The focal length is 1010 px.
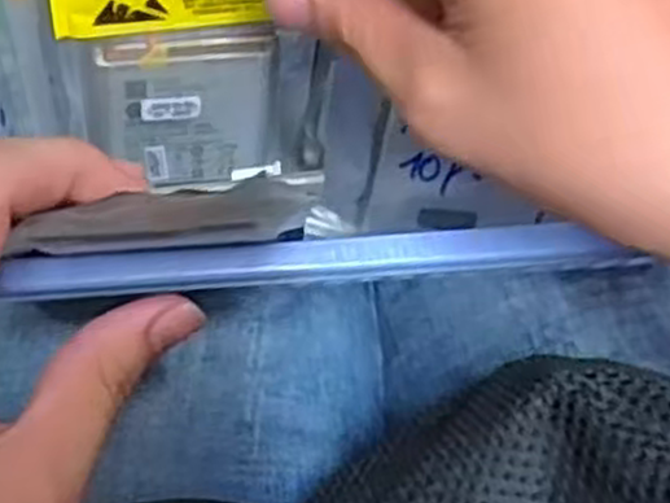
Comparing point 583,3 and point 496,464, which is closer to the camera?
point 583,3

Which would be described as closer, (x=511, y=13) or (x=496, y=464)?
(x=511, y=13)

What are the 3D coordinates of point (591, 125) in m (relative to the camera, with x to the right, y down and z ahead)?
(0.054, -0.027, 0.226)

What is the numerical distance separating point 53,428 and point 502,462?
0.12 meters

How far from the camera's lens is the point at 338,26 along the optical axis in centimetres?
26.3

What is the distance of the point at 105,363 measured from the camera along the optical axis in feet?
0.81

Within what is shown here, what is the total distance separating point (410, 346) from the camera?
1.325ft

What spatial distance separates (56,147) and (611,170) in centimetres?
12.2

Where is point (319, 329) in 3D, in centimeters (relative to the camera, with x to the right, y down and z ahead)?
(-0.6, 2.8, 36.8)

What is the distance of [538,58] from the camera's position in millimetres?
222

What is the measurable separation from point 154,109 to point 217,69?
25 millimetres

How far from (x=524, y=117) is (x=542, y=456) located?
0.10 meters

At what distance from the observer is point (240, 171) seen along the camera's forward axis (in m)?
0.36

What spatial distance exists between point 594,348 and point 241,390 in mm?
126

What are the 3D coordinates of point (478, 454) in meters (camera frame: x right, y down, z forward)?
(0.038, 0.055, 0.285)

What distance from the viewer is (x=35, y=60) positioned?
12.17 inches

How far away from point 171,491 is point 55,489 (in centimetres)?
10.2

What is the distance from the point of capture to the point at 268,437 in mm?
348

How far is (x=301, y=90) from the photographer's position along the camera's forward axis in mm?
339

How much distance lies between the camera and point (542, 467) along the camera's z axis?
0.28 m
